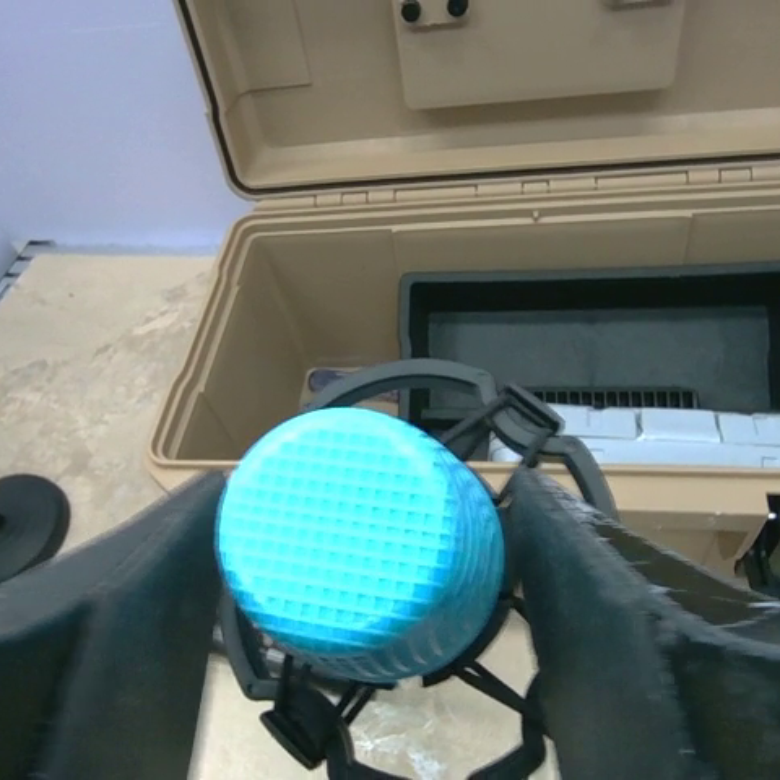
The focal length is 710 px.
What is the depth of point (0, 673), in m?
0.06
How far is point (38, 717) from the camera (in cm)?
6.7
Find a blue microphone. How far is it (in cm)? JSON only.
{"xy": [359, 548], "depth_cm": 9.7}
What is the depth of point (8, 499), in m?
0.60
